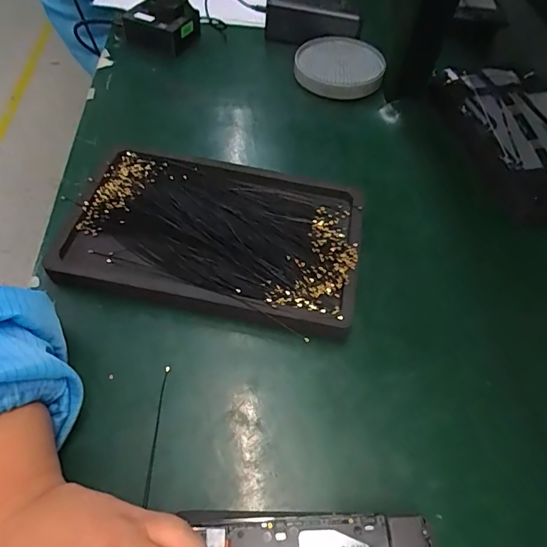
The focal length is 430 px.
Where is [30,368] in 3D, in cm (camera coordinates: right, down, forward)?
(-12.6, 4.9, 22.3)

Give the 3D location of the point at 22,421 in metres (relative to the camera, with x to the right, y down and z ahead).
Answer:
(-0.133, 0.078, 0.227)

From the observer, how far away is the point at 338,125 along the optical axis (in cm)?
48.3

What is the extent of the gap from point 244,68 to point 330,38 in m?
0.112

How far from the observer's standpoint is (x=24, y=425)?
227mm

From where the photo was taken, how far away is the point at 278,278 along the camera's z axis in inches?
13.47

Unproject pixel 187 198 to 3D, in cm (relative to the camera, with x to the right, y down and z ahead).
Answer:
(-7.5, -6.5, 37.5)

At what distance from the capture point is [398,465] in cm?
28.9

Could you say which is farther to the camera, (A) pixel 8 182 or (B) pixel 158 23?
(A) pixel 8 182

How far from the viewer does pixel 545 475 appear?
0.933 feet

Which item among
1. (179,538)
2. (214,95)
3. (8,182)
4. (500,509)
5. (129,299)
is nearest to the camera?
(179,538)

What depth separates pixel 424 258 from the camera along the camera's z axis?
0.385 metres

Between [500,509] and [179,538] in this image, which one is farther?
[500,509]

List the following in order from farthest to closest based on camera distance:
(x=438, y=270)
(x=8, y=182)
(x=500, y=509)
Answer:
(x=8, y=182) > (x=438, y=270) > (x=500, y=509)

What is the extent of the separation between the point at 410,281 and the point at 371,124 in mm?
212

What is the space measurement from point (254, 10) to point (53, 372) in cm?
49.6

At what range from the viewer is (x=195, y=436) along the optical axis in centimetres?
28.9

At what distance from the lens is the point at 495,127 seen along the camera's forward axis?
1.539 ft

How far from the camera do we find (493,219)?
1.376 feet

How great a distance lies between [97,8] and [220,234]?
0.419 meters

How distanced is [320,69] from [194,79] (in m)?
0.148

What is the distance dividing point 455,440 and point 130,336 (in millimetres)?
246

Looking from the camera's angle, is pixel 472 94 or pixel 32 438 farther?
pixel 472 94
